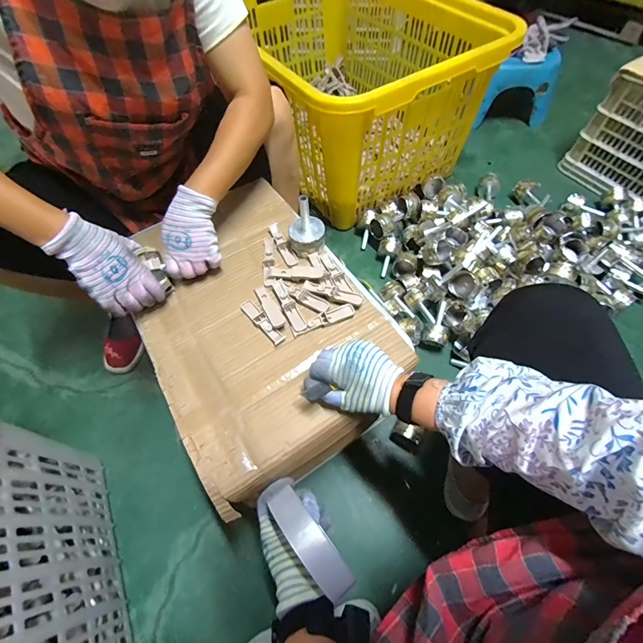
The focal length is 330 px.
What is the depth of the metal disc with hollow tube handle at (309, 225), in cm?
56.3
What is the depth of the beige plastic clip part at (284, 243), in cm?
59.0
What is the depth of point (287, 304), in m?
0.520
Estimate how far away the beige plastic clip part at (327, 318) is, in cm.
50.9
